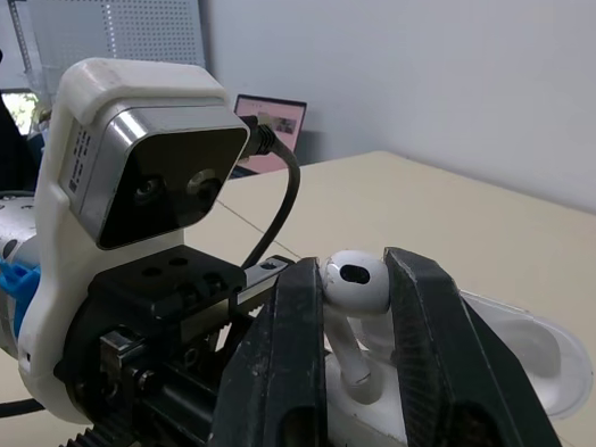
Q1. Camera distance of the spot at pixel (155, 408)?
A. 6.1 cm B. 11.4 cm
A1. B. 11.4 cm

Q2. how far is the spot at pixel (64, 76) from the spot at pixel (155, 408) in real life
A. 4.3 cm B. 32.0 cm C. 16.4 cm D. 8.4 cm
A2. D. 8.4 cm

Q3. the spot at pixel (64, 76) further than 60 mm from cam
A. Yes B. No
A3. A. Yes

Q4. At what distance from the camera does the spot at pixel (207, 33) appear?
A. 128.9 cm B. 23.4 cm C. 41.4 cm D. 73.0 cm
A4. A. 128.9 cm

